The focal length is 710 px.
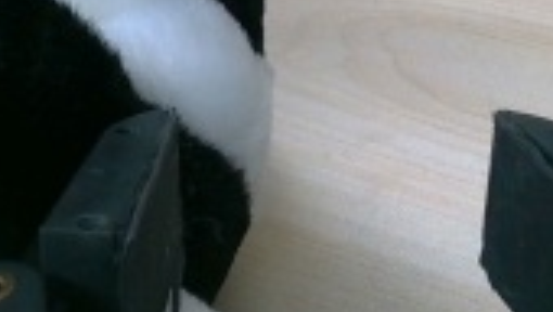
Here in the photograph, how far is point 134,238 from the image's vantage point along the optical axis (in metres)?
0.069

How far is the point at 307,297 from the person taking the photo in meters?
0.175

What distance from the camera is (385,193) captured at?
7.38 inches

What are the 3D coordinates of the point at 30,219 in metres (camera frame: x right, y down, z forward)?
(-0.028, 0.007, 0.082)

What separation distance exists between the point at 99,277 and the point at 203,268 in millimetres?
53

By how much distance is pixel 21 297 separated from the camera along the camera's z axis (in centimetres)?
6.4

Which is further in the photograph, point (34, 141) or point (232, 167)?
point (232, 167)

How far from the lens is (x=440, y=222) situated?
18.0 centimetres

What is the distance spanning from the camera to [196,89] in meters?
0.119

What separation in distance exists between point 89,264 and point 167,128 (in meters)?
0.027

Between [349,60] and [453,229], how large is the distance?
6.2cm

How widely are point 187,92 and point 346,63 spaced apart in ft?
0.340

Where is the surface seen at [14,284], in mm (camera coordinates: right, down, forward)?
(-24, 12, 66)

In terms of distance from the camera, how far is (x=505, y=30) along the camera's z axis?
0.689 ft

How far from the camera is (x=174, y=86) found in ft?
0.379

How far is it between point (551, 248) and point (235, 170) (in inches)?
2.41

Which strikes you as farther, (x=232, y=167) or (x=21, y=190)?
(x=232, y=167)

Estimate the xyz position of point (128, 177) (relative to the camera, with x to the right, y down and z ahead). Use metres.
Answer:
(-0.016, 0.002, 0.077)

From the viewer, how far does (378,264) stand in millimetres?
177

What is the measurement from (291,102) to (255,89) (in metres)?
0.074
